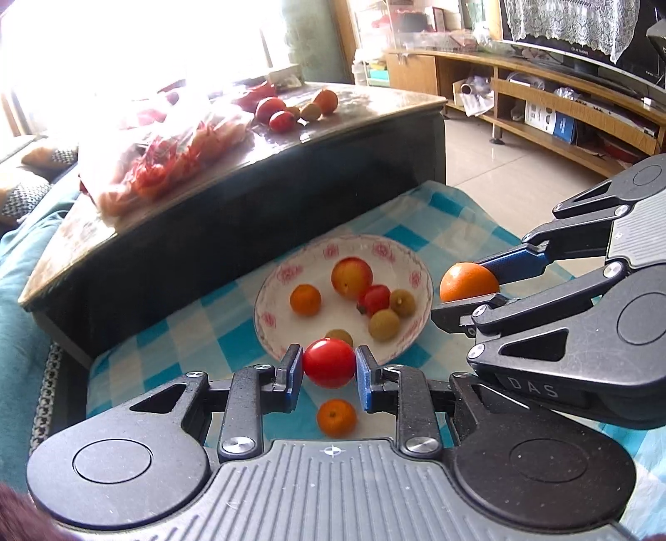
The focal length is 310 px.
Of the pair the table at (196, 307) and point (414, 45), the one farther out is point (414, 45).
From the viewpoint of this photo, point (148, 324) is 35 centimetres away.
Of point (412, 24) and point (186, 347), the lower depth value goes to point (186, 347).
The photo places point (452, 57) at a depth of 104 centimetres.
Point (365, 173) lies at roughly 38 centimetres from the camera.
